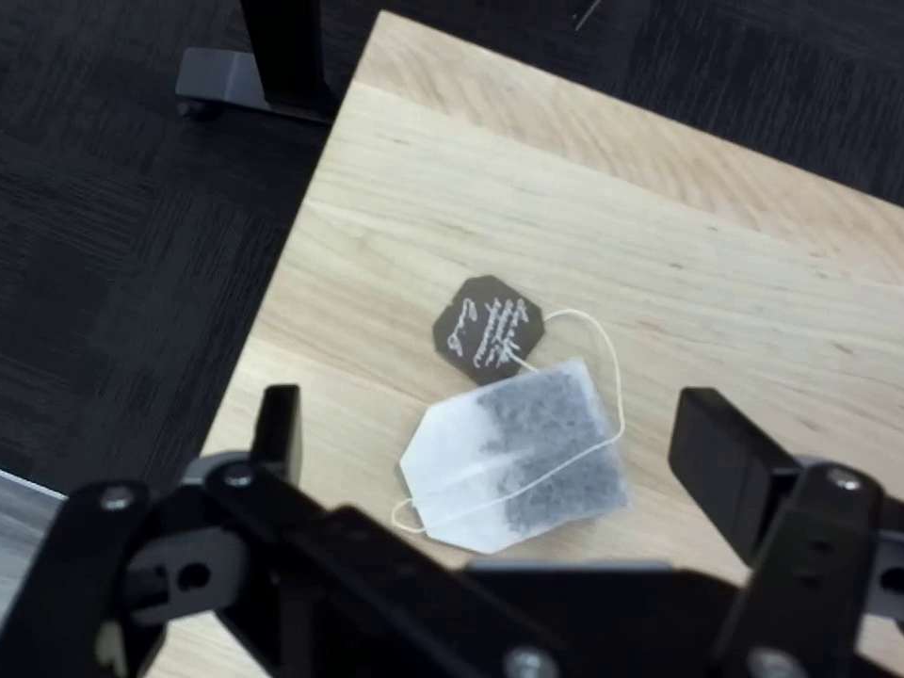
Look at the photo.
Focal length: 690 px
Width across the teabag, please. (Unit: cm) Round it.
6cm
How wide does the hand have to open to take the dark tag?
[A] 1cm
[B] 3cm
B
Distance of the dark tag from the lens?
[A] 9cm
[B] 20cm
B
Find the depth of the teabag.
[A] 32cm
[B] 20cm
B
